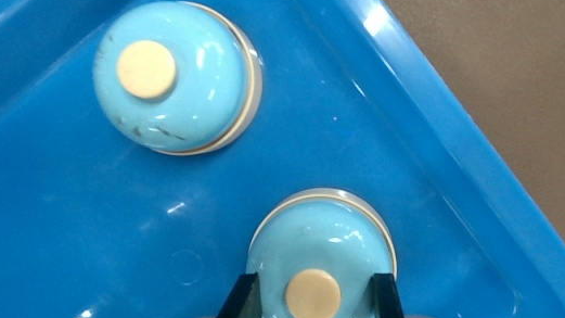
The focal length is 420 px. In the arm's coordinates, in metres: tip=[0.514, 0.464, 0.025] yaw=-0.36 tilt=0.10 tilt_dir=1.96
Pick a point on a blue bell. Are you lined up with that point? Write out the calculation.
Blue bell: at (320, 254)
Going straight down, the gripper lands at: (315, 294)
Gap right in the image ≈ 0.004 m
Gap up in the image ≈ 0.021 m
Image right, in the arm's axes = (cos(yaw), sin(yaw)) = (cos(-0.36), sin(-0.36)) = (0.936, -0.352)
Image up, in the arm's axes = (-sin(yaw), cos(yaw)) = (0.352, 0.936)
Move = gap right × image right + gap up × image up = 0.004 × (0.936, -0.352) + 0.021 × (0.352, 0.936) = (0.011, 0.018) m
Goal = tip + move = (0.514, 0.464) + (0.011, 0.018) = (0.525, 0.482) m
Distance to move = √(0.011² + 0.018²) = 0.021 m
Lined up (within 0.02 m)? 0.021 ≥ 0.02, so no
